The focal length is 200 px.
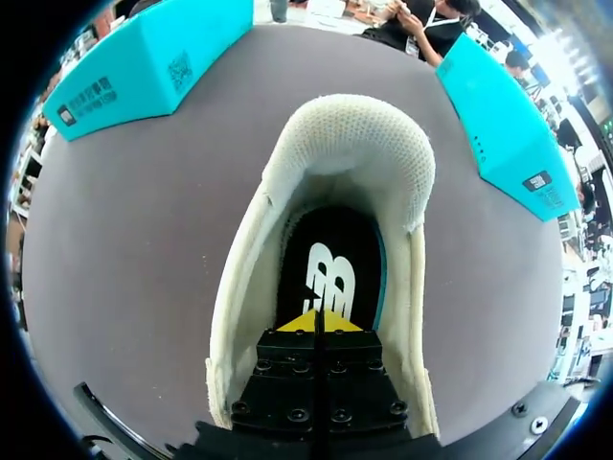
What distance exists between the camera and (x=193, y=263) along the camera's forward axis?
0.132 m

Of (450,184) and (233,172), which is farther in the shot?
(450,184)

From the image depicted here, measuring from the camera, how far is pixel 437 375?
14.5 cm

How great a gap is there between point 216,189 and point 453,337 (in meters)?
0.267

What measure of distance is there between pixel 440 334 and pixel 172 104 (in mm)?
375

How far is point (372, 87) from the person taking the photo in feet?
0.702

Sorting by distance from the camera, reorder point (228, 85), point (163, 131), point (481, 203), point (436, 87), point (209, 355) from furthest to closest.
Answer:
point (436, 87) > point (481, 203) > point (228, 85) > point (163, 131) > point (209, 355)

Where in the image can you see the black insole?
(330,260)

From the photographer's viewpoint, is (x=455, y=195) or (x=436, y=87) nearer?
(x=455, y=195)

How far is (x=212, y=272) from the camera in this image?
13.4 centimetres

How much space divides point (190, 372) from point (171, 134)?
0.747ft

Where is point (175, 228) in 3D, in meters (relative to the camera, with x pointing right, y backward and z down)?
(-0.119, -0.134, -0.006)

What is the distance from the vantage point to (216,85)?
17.3 centimetres

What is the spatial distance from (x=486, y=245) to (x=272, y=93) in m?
0.315

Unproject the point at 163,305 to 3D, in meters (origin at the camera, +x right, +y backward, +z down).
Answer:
(-0.127, -0.119, 0.056)

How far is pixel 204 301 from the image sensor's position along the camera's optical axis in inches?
5.03

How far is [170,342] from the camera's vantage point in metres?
0.112

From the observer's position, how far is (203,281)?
131 millimetres
